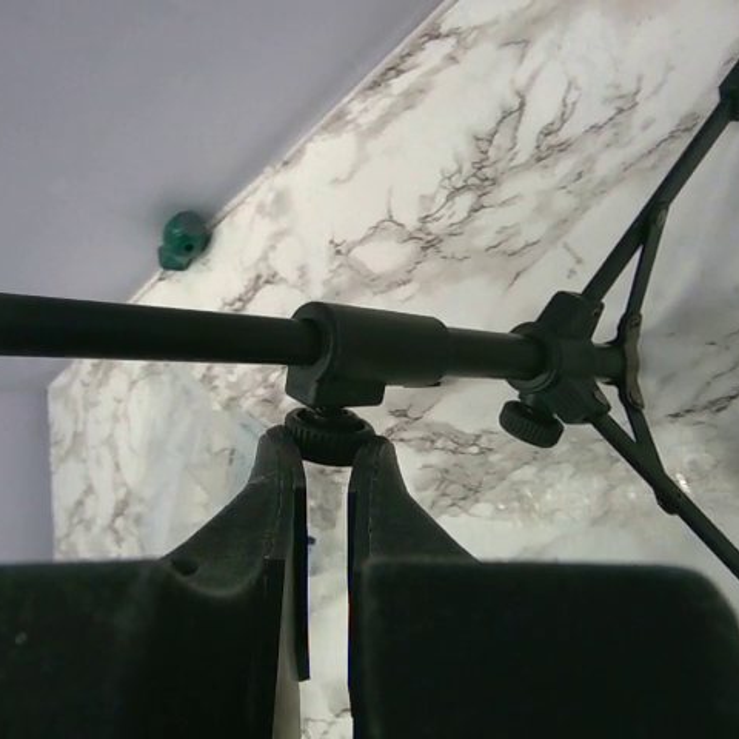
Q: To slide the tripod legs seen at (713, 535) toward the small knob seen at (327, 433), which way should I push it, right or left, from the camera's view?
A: left
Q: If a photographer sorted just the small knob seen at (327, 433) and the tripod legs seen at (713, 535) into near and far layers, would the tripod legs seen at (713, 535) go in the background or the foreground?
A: the background
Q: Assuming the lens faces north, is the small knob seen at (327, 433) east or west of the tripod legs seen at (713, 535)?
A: west
